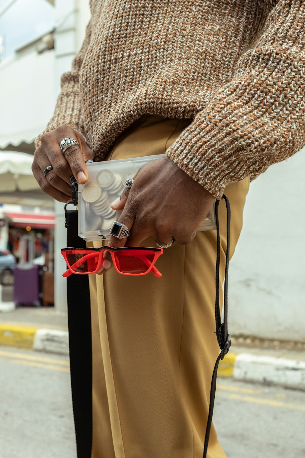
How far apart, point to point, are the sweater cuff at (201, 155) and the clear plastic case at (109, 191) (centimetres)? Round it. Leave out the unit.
16
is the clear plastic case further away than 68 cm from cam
Yes
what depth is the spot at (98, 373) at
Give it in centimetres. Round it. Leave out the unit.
103
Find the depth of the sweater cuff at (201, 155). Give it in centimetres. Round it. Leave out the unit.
79
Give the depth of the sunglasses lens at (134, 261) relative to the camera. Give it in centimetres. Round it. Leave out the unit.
84
